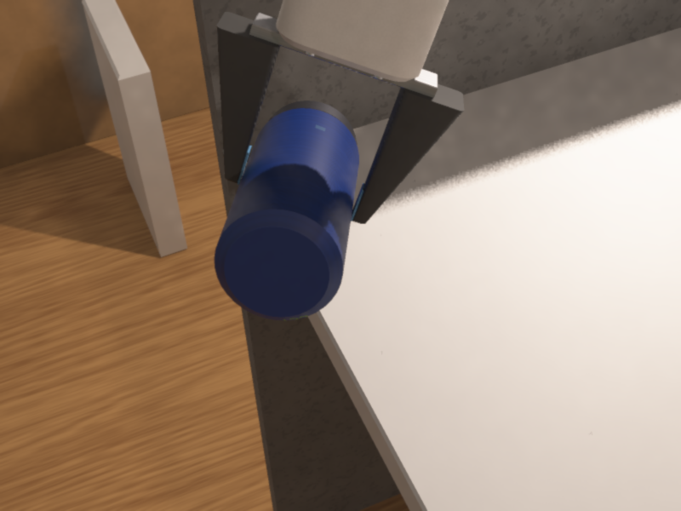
How far off is the jar @ (291,215) from whoever took this picture in millimetres? Answer in a sentence.
=> Relative to the camera, the jar @ (291,215) sits at a depth of 444 millimetres.
I'd like the distance from the camera to the spot at (88,6). [millimetres] Answer in a sentence.
=> In this image, the depth of the spot at (88,6) is roughly 1337 millimetres.
When you look at this picture and think about how far things are from the camera, which would you say is nearer, the spot at (595,275) or the spot at (342,167)? Answer in a sentence.
=> In the comparison between the spot at (595,275) and the spot at (342,167), the closer to the camera is the spot at (342,167).
Give the depth of the spot at (311,485) relative to the camera. [millimetres] Answer in a sentence.
=> Relative to the camera, the spot at (311,485) sits at a depth of 1116 millimetres.
Taking the spot at (349,211) as the reference, how far behind it is the spot at (599,40) in depth in millimetres? Answer in a sentence.
=> The spot at (599,40) sits deeper in the scene than the spot at (349,211), by 285 millimetres.
How far is the spot at (250,183) from where the picture was taken in millimetres? Answer in a sentence.
=> The depth of the spot at (250,183) is 480 millimetres.
